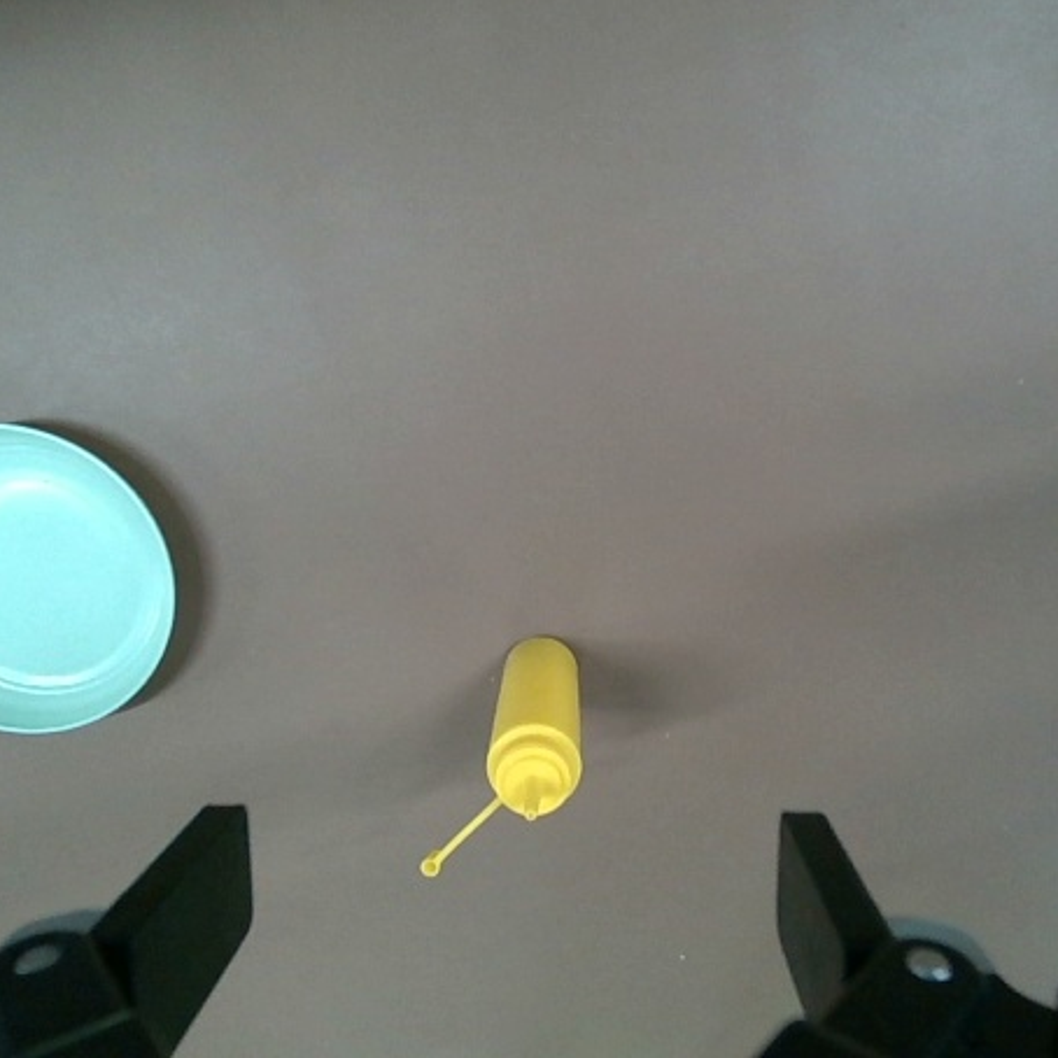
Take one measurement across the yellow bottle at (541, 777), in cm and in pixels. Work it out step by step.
Real span: about 4.7 cm
Opposite edges: (488, 756), (574, 791)
Apparent span = sqrt((574 - 488)^2 + (791 - 756)^2) = 93 px
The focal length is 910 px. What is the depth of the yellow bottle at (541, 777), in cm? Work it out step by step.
Distance = focal length * real span / apparent span = 910 * 4.7 / 93 = 46.0 cm
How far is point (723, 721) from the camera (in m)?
0.597
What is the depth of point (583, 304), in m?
0.541
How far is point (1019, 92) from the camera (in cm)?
51.7
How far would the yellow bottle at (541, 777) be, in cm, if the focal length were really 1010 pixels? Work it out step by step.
Distance = focal length * real span / apparent span = 1010 * 4.7 / 93 = 51.0 cm
